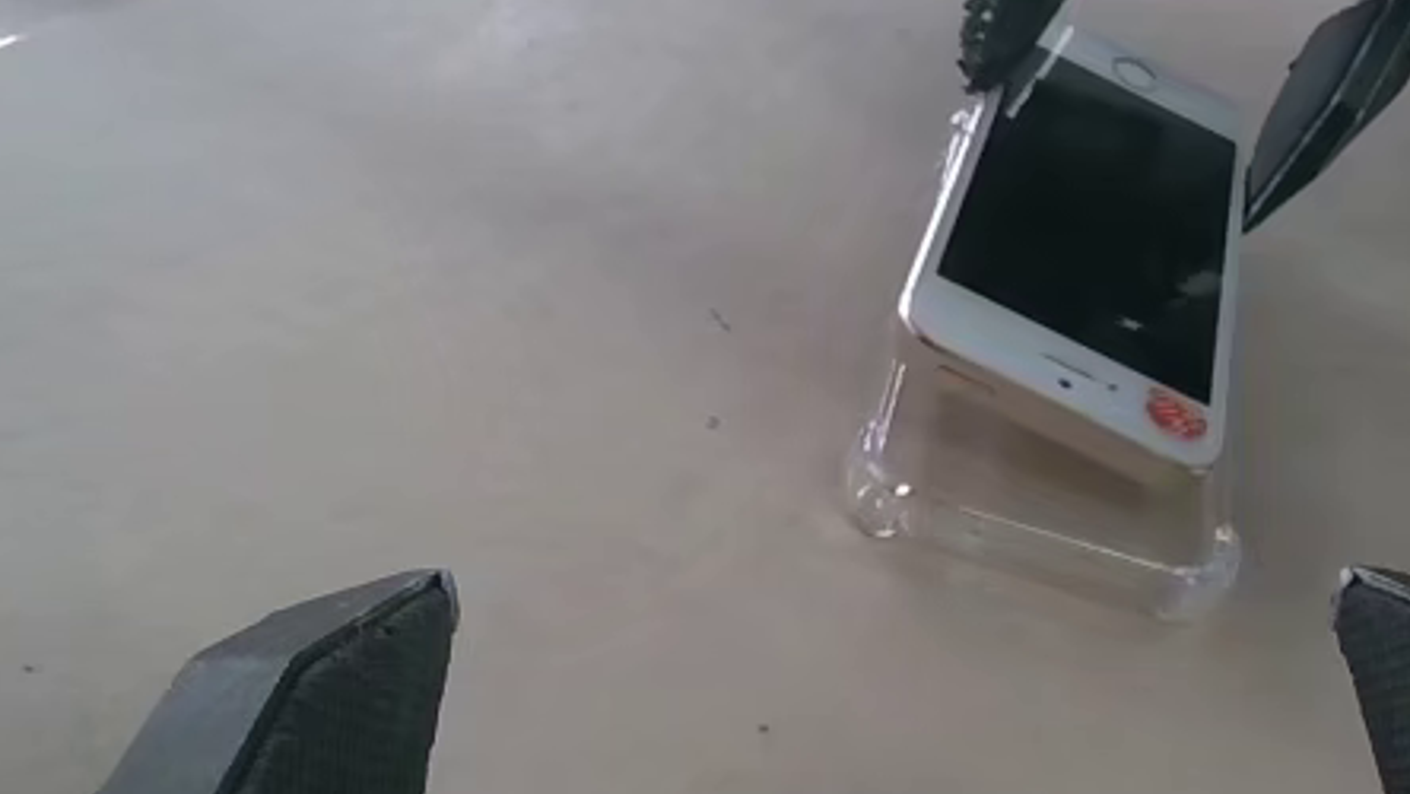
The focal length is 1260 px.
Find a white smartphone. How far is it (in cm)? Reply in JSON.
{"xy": [1074, 284], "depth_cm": 21.1}
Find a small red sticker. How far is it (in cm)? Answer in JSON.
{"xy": [1173, 411], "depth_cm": 19.6}
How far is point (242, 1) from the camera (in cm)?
25.3
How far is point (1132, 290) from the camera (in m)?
0.213
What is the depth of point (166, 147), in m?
0.216
